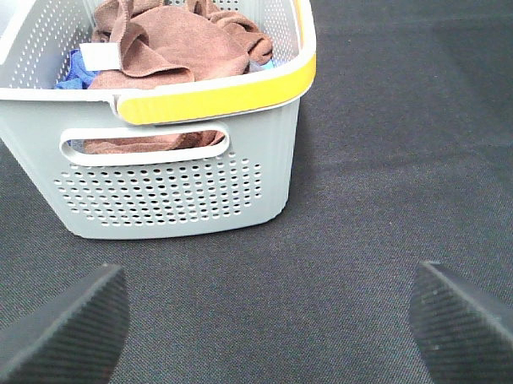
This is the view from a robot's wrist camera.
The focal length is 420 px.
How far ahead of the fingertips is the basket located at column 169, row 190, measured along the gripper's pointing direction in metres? 0.228
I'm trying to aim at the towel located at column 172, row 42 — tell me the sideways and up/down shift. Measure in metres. left 0.109, then up 0.053
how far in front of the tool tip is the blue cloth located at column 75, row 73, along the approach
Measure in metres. 0.387
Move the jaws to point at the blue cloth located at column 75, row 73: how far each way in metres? left 0.211, then up 0.021
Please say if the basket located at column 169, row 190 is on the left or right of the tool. left
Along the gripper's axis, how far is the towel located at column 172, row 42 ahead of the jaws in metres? 0.430
